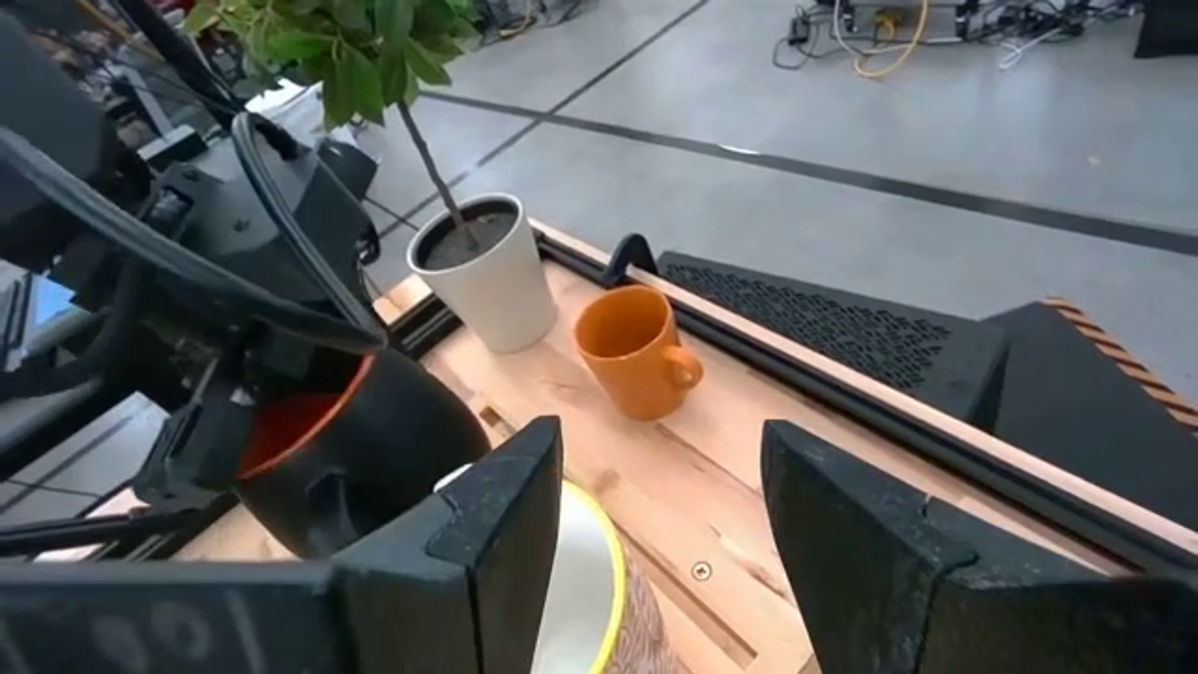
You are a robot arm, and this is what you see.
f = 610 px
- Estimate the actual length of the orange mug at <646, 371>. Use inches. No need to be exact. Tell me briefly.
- It measures roughly 5 in.
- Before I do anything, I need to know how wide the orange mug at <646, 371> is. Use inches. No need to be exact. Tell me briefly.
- I'd put it at 3 in.
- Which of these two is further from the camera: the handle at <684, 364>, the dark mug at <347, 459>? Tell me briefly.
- The handle is the farther one.
